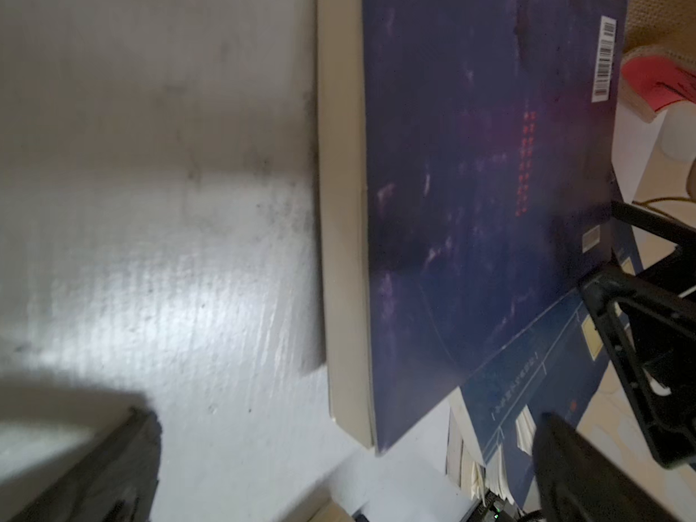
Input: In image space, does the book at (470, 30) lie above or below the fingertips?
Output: above
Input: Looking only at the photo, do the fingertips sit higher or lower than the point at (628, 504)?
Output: higher
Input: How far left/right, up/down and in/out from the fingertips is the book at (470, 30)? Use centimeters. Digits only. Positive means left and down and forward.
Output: (-3.7, -8.4, +6.2)
